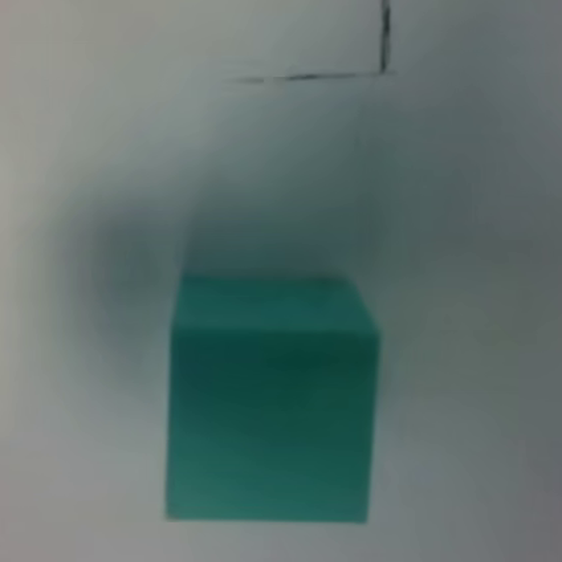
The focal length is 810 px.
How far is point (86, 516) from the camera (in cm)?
17.5
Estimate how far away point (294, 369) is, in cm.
14.6
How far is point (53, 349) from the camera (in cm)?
16.9
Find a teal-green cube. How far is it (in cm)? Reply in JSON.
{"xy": [273, 362], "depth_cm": 14.6}
